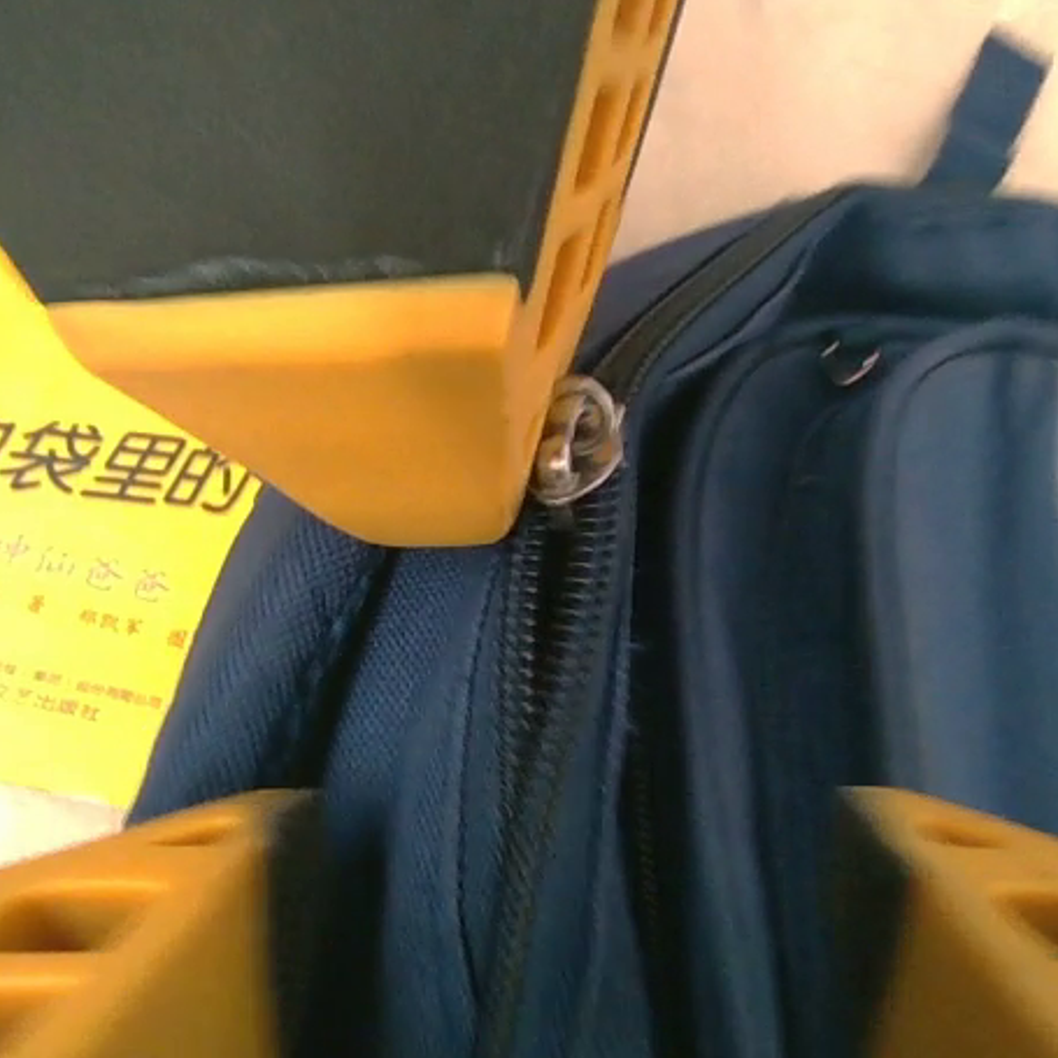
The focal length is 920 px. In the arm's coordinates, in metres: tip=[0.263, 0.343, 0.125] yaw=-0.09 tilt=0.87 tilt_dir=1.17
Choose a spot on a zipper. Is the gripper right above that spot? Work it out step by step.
Zipper: at (552, 647)
Going straight down, the gripper lands at: (414, 831)
Offset right in the picture ~ -0.006 m (measured in the arm's xy plane; from this camera angle, the point appears right of the landing spot)
Offset up in the picture ~ 0.018 m
Picture right, in the arm's axes = (cos(yaw), sin(yaw)) = (cos(-0.09), sin(-0.09)) = (0.996, -0.090)
Picture up, in the arm's axes = (-sin(yaw), cos(yaw)) = (0.090, 0.996)
Move = offset right * picture right + offset up * picture up = -0.006 * (0.996, -0.090) + 0.018 * (0.090, 0.996) = (-0.004, 0.018) m
New position = tip + move = (0.263, 0.343) + (-0.004, 0.018) = (0.259, 0.361) m
Distance to move = sqrt((-0.004)**2 + 0.018**2) = 0.018 m
Lined up (within 0.02 m)? 0.018 < 0.02, so yes
